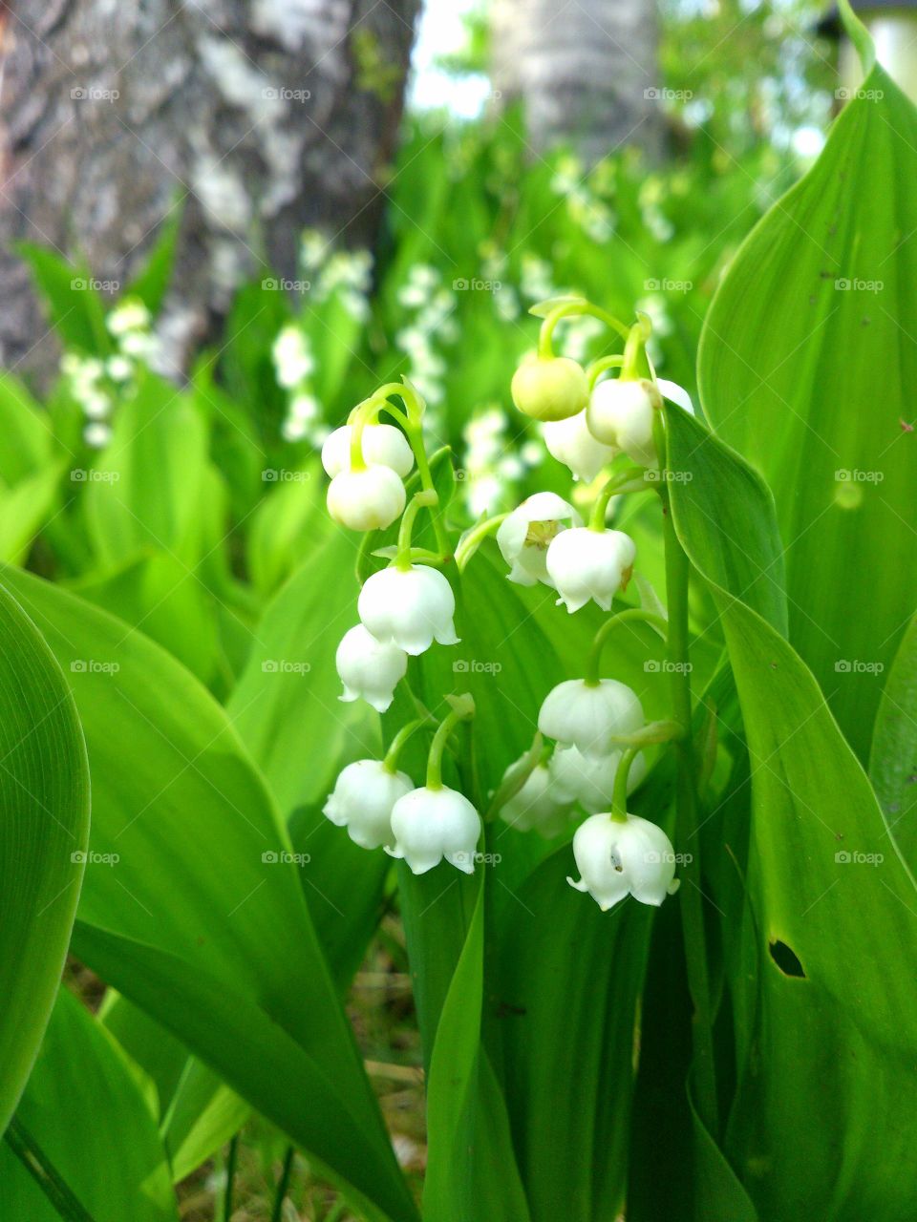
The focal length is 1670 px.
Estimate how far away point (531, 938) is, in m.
0.14
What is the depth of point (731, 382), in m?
0.14
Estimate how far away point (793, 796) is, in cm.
12.0
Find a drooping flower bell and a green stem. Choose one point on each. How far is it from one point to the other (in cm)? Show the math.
Drooping flower bell: at (624, 860), depth ≈ 12.0 cm
Green stem: at (689, 819), depth ≈ 12.5 cm
Gap across the image ≈ 0.6 cm
Depth gap = 12.5 - 12.0 = 0.5 cm
Total distance = √(gap across the image² + depth gap²) = √(0.6² + 0.5²) = 0.8 cm
